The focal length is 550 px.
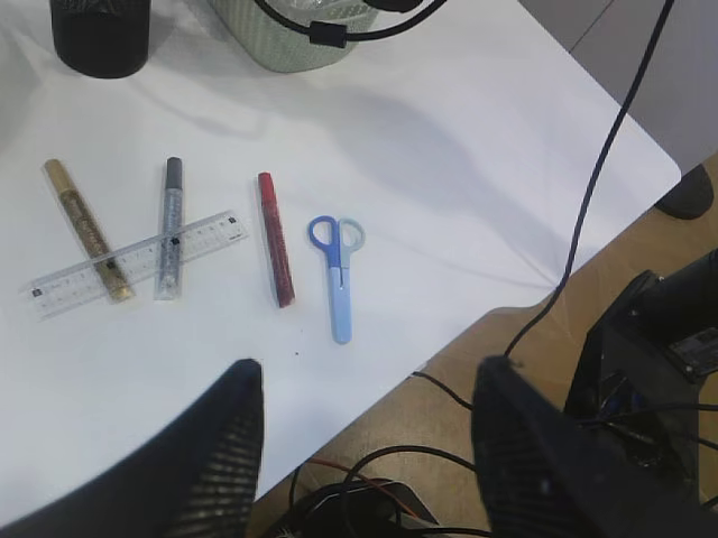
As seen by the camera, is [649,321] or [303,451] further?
[649,321]

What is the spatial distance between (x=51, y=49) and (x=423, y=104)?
38.2cm

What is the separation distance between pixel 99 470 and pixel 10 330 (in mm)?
112

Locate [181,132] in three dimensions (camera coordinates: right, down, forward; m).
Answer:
(-0.164, -0.108, 0.506)

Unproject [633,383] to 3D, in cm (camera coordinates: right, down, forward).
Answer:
(25.9, 12.6, 52.9)

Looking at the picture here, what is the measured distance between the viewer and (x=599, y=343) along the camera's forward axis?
1.788 ft

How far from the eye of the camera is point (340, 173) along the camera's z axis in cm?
54.8

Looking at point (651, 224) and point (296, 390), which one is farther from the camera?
point (651, 224)

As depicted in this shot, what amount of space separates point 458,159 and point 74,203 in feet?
1.275

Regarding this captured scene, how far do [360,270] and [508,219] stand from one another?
0.651 feet

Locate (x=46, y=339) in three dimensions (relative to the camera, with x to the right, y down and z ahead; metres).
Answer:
(-0.212, 0.059, 0.377)

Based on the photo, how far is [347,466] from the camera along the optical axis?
47.10 inches

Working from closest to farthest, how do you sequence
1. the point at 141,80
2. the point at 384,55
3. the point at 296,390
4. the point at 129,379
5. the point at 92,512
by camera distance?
1. the point at 92,512
2. the point at 129,379
3. the point at 296,390
4. the point at 141,80
5. the point at 384,55

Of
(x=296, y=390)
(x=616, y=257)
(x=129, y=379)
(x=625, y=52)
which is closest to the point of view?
(x=129, y=379)

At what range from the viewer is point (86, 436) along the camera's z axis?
1.168 ft

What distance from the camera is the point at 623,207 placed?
27.02 inches

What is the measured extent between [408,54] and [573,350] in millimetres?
1163

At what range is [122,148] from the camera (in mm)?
476

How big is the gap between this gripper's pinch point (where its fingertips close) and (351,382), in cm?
32.8

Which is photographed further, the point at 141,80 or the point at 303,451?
the point at 141,80

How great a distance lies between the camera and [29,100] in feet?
1.538

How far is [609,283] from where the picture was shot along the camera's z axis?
176.3 cm

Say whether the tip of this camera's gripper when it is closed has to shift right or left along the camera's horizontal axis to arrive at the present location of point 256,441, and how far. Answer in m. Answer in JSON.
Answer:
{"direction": "left", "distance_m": 0.023}

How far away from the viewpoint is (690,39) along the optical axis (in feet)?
3.926

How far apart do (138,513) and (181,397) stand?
0.345 m

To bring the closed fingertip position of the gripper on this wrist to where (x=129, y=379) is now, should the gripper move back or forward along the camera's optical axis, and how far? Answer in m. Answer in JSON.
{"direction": "forward", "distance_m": 0.262}

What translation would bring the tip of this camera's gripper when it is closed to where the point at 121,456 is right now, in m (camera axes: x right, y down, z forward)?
(-0.155, 0.100, 0.236)
